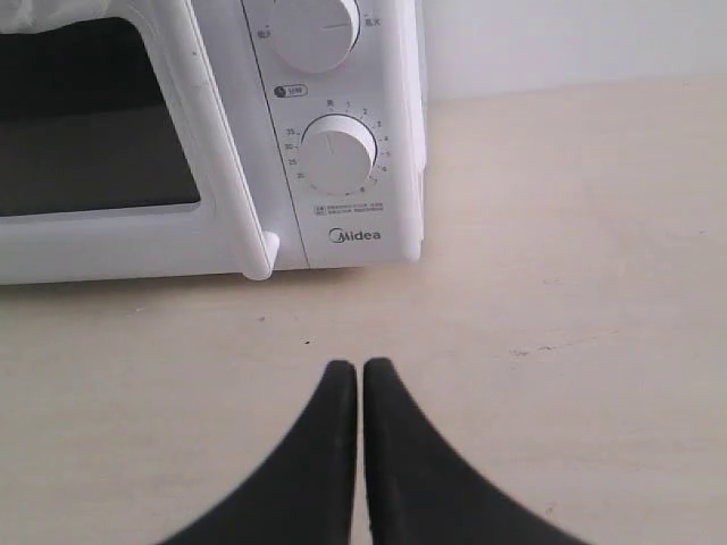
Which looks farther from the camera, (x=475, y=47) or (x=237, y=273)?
(x=475, y=47)

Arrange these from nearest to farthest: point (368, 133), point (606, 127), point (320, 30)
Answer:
1. point (320, 30)
2. point (368, 133)
3. point (606, 127)

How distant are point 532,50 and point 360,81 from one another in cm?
38.7

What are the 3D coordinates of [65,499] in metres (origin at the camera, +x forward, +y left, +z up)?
(0.303, 0.159, -0.135)

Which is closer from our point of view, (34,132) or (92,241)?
(34,132)

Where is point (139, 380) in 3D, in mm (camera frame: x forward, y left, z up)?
(366, 144, -86)

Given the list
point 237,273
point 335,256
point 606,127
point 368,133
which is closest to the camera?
point 368,133

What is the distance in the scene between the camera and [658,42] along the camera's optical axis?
0.61m

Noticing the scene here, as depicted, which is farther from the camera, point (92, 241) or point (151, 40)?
point (92, 241)

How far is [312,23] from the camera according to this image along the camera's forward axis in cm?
28.4

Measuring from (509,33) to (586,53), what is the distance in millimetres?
90

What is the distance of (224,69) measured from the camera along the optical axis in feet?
1.04

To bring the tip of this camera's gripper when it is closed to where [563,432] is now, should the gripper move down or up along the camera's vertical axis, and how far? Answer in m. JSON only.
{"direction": "down", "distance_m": 0.062}

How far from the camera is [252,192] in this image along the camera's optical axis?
14.52 inches

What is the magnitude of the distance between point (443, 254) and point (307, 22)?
0.682ft

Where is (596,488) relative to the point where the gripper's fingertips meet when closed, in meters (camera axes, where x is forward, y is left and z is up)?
(0.147, -0.110, -0.080)

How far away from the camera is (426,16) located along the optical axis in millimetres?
607

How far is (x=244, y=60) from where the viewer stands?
1.021 ft

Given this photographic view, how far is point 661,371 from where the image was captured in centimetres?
31.5

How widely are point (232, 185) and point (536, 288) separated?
21.3cm

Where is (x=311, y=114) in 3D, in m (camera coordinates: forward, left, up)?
(0.325, 0.029, 0.078)

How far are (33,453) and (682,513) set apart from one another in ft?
1.13

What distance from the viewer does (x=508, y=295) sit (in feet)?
1.25

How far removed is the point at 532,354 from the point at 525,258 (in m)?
0.10

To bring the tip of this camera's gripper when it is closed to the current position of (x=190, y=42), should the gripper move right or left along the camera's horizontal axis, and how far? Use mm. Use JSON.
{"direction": "left", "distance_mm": 87}

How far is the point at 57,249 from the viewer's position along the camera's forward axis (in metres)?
0.43

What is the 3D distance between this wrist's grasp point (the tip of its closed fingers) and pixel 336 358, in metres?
0.24
